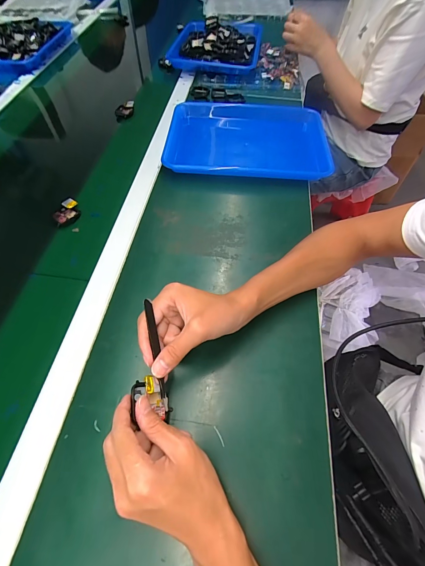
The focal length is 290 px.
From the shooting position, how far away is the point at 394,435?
15.49 inches

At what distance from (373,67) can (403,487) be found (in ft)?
2.908

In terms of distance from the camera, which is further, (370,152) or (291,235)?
(370,152)

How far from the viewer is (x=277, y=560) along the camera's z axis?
0.849 ft

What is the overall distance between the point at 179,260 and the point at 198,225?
8.7 centimetres

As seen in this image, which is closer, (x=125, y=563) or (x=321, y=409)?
(x=125, y=563)

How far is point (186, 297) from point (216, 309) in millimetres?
36

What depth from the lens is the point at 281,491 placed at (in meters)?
0.291

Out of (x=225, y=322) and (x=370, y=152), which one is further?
(x=370, y=152)

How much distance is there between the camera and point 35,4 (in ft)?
3.271

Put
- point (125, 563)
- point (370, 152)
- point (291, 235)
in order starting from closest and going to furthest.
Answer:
point (125, 563)
point (291, 235)
point (370, 152)

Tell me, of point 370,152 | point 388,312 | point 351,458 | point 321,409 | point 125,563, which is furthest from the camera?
point 388,312

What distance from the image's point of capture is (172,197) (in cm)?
53.8

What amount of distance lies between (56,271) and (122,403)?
0.854 ft

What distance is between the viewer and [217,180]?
567 mm

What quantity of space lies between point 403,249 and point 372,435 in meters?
0.244

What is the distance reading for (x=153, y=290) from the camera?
416 mm

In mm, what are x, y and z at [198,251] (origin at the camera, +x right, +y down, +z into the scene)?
(-22, -51, 461)

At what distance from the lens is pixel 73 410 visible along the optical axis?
332 millimetres

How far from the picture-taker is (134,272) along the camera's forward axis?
435mm

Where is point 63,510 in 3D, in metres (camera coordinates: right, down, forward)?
(-0.148, 0.227, 0.285)

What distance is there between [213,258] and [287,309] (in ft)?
0.456

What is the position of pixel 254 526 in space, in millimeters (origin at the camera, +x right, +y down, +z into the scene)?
(40, 234, 274)
